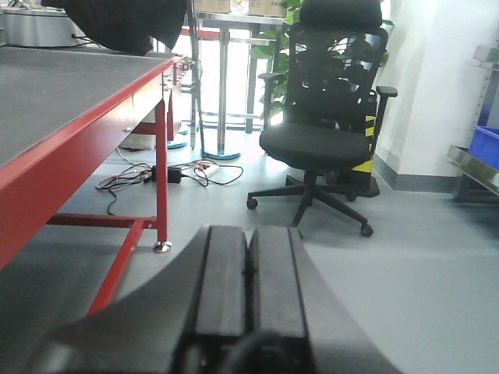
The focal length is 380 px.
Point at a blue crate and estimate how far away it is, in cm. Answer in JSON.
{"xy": [484, 147], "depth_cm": 191.9}
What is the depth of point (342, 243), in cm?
176.9
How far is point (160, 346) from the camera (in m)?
0.062
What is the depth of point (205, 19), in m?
2.768
